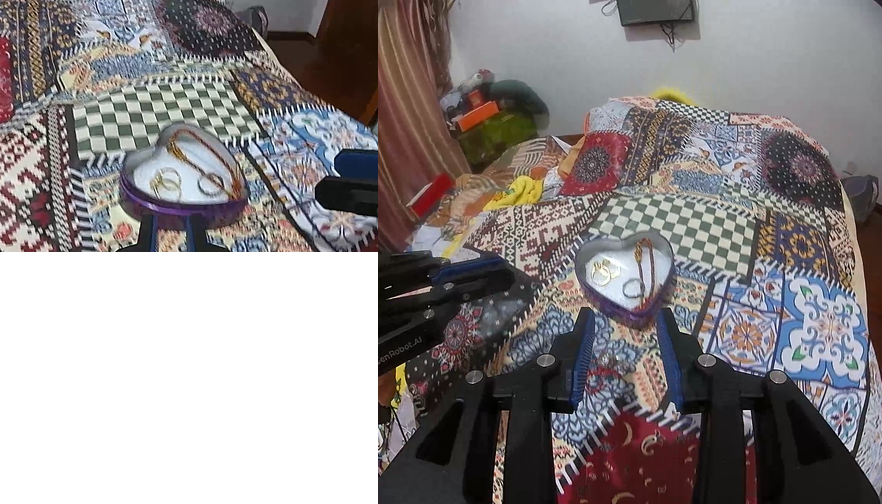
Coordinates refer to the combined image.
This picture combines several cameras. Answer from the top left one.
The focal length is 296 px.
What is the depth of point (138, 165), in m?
0.232
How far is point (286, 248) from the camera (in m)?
0.216
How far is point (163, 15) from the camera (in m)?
0.682
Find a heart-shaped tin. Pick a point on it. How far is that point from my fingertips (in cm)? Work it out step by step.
Where the fingertips would meet: pixel (173, 225), depth ≈ 13.1 cm
Heart-shaped tin: pixel (182, 170), depth ≈ 24.4 cm
Forward = object depth − fingertip depth = 24.4 − 13.1 = 11.3 cm
Right of the fingertips ≈ 0.7 cm
Down from the fingertips ≈ -1.7 cm
Total distance = √(forward² + right² + down²) = √(11.3² + 0.7² + (-1.7)²) = 11.4 cm
